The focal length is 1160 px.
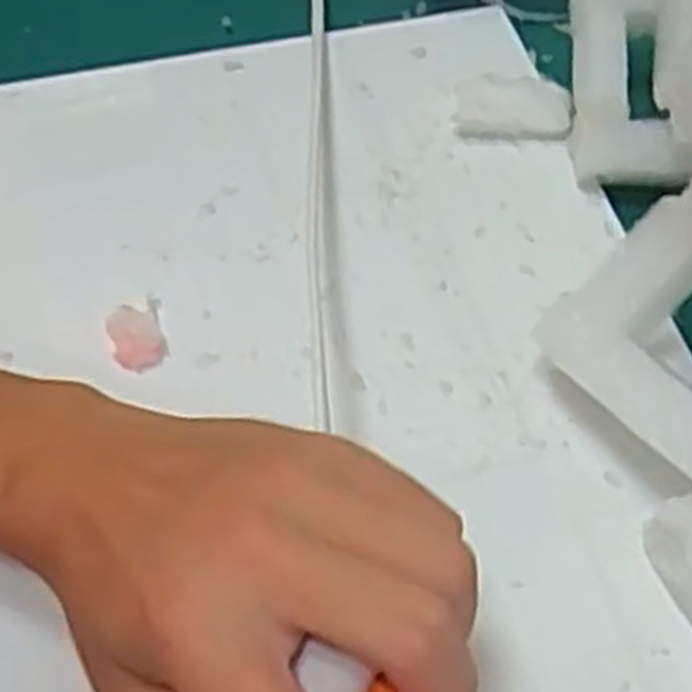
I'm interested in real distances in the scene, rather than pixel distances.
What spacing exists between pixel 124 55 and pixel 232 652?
30.9cm

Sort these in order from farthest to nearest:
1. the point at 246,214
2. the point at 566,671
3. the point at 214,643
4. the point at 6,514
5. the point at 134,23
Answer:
1. the point at 134,23
2. the point at 246,214
3. the point at 566,671
4. the point at 6,514
5. the point at 214,643

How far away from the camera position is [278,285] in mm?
438

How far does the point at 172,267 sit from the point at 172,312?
0.019m

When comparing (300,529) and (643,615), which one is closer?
(300,529)

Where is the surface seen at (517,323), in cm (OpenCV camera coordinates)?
(6.4, -0.9, 43.4)

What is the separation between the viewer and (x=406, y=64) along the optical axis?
19.43 inches

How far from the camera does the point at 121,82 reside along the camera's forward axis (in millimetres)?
486

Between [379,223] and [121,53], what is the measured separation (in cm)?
14.1

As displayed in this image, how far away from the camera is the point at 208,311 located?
43.0 centimetres

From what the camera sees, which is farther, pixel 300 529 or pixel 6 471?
pixel 6 471

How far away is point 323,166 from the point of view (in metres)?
0.463

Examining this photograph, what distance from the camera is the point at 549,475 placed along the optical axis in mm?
405

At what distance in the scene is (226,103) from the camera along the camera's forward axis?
0.479 m

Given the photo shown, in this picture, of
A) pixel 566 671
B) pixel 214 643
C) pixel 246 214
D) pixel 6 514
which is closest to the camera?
pixel 214 643

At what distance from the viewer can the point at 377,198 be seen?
1.485 feet

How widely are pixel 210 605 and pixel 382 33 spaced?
315 millimetres

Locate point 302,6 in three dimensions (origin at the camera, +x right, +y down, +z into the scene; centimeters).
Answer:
(-2.0, -15.2, 50.9)

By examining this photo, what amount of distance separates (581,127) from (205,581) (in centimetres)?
28.0

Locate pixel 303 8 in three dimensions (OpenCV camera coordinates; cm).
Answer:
(-1.9, -15.1, 50.9)

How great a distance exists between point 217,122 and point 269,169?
3.3 cm

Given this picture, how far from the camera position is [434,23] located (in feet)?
1.682
